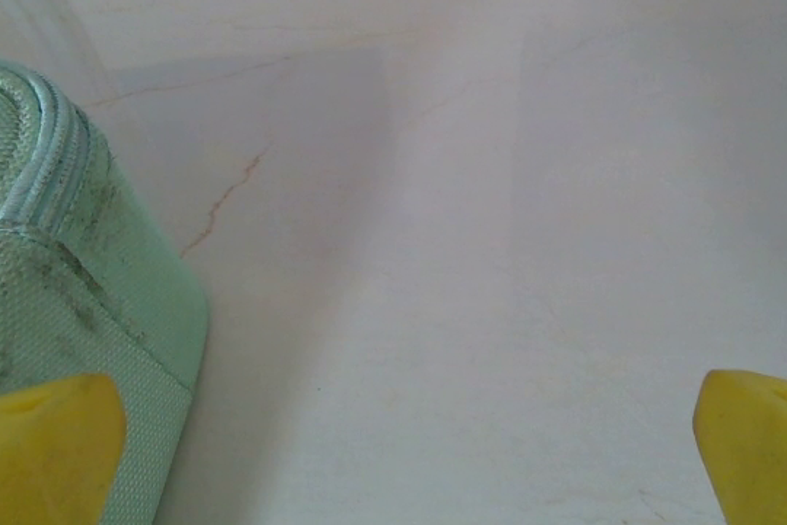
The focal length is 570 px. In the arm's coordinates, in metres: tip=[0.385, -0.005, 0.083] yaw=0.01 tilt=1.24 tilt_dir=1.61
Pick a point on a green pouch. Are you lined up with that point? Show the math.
Green pouch: pixel (16, 264)
Where the gripper would land, going straight down: (433, 519)
Error right in the image ≈ -0.074 m
Error up in the image ≈ 0.025 m
Image right, in the arm's axes = (cos(yaw), sin(yaw)) = (cos(0.01), sin(0.01)) = (1.000, 0.010)
Image up, in the arm's axes = (-sin(yaw), cos(yaw)) = (-0.010, 1.000)
Move = error right · image right + error up · image up = -0.074 · (1.000, 0.010) + 0.025 · (-0.010, 1.000) = (-0.074, 0.024) m
Goal = tip + move = (0.385, -0.005) + (-0.074, 0.024) = (0.311, 0.019) m
Distance to move = √((-0.074)² + 0.024²) = 0.078 m
Lined up (within 0.02 m)? 0.078 ≥ 0.02, so no
